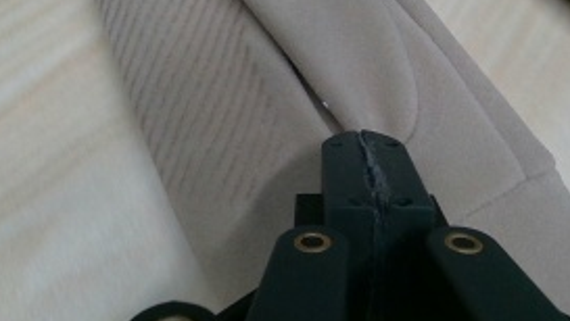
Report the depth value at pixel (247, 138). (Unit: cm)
10.2 cm
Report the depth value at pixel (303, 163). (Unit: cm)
10.0 cm
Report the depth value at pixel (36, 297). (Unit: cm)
10.6 cm
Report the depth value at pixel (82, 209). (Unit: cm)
11.3 cm
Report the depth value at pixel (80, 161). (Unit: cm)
11.7 cm
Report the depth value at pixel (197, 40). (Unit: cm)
11.5 cm
